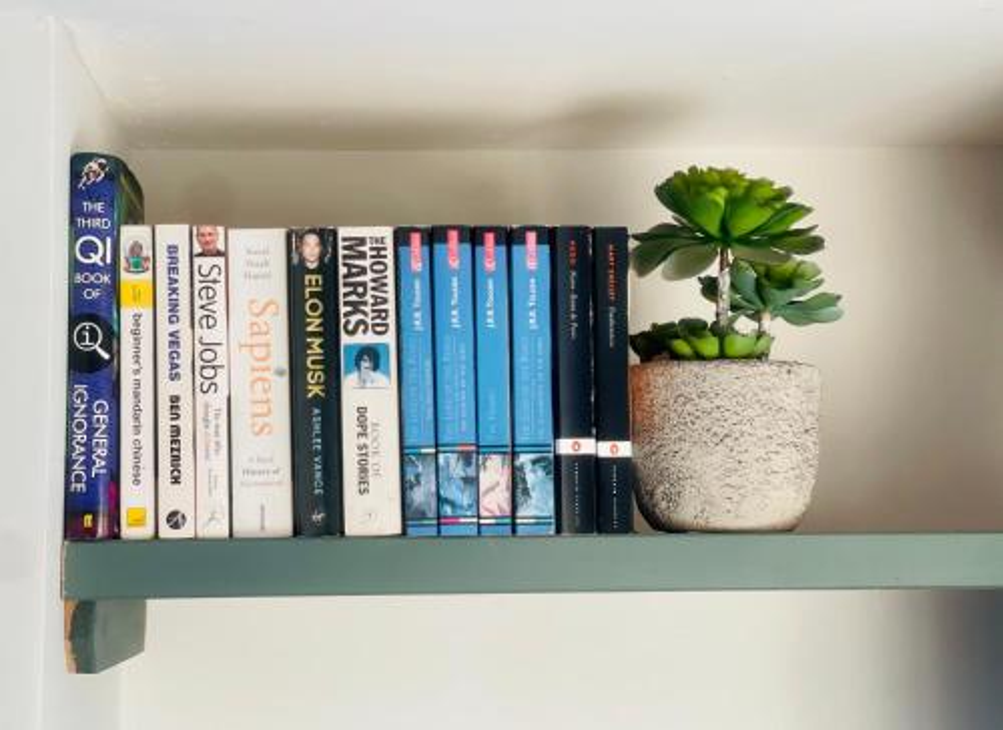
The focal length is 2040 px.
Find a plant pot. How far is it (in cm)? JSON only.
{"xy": [725, 444], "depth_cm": 132.4}
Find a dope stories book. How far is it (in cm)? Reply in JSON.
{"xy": [370, 380], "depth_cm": 131.2}
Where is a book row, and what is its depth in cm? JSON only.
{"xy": [342, 376], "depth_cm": 131.3}
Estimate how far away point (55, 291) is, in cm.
127.0
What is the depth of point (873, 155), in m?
1.569
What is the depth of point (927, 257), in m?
1.561
